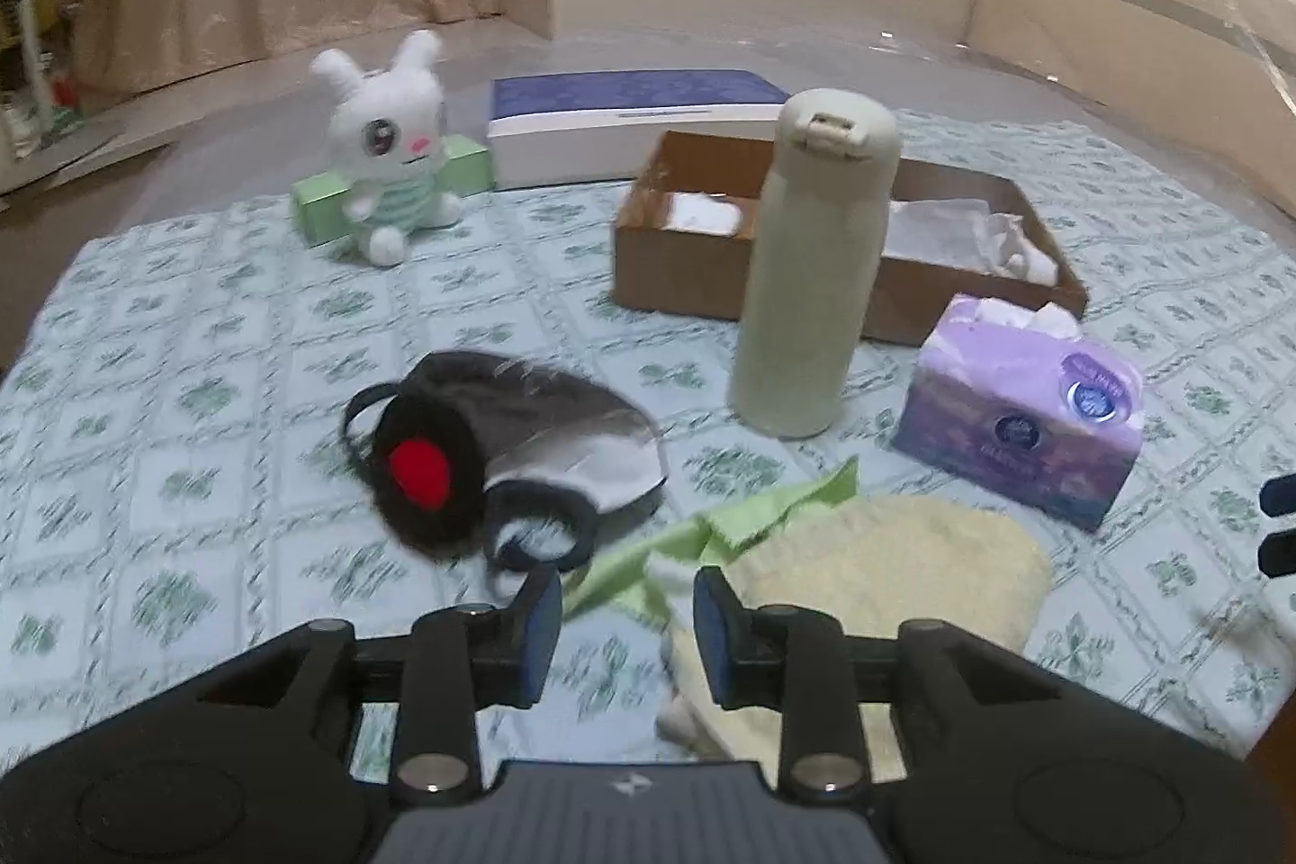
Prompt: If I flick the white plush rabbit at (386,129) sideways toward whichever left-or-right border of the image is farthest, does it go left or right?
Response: right

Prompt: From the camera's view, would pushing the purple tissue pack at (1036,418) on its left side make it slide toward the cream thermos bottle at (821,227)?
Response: no

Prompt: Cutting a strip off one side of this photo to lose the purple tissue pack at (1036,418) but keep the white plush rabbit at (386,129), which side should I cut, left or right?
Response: right

